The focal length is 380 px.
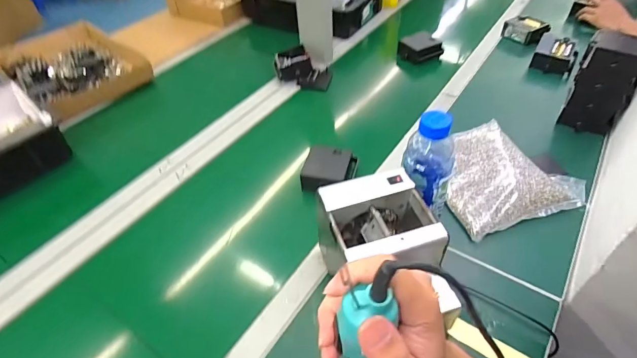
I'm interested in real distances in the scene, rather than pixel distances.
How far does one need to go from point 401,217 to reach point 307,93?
0.51 meters

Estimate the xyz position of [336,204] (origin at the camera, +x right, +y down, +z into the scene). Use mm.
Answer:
(23, 31, 474)

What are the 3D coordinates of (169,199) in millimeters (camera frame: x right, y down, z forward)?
(-297, 40, 753)

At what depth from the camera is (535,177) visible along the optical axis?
630 millimetres

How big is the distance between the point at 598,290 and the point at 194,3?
56.24 inches

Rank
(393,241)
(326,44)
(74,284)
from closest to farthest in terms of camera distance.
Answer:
1. (393,241)
2. (74,284)
3. (326,44)

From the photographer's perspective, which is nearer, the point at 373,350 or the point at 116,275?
the point at 373,350

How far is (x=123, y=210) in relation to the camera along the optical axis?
2.240ft

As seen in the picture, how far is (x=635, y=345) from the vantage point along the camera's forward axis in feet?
1.65

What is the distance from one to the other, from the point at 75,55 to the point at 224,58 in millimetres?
413

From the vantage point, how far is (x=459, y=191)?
64.5 centimetres

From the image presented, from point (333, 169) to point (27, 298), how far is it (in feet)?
1.73

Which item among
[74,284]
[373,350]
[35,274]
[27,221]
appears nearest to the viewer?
[373,350]

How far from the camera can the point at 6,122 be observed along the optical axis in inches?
31.46

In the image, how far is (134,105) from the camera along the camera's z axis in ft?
3.18

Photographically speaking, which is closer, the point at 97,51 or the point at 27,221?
the point at 27,221

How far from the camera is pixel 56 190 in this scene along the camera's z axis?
2.573 feet

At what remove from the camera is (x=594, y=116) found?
737 millimetres

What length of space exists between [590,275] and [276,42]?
3.433ft

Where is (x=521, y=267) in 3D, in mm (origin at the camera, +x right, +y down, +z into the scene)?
(303, 132, 564)

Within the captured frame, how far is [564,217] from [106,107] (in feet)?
3.24

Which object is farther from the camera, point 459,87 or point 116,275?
point 459,87

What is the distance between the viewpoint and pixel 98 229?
656 mm
